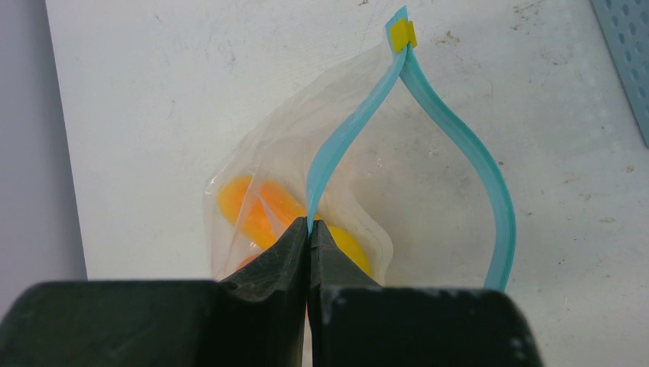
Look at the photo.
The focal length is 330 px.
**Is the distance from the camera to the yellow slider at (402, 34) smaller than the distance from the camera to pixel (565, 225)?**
yes

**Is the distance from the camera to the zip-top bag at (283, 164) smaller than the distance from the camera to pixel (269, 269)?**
no

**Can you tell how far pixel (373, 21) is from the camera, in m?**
Roughly 0.337 m.

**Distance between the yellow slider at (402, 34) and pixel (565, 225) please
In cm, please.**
Estimated: 23.2 cm.

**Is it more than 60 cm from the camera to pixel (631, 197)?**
no

